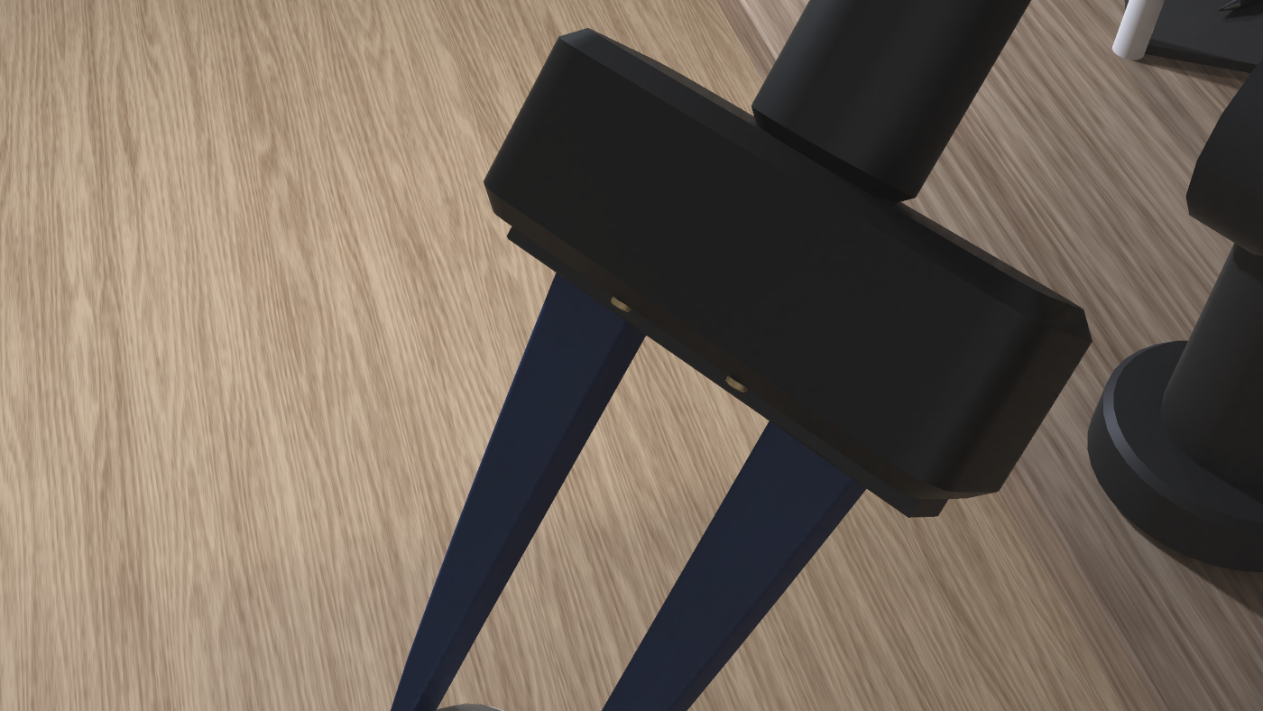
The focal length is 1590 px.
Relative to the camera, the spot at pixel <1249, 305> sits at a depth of 703 mm.
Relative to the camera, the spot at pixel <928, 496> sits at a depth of 319 mm.
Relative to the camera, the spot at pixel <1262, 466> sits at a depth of 747 mm.
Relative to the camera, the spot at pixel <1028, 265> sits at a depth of 911 mm.
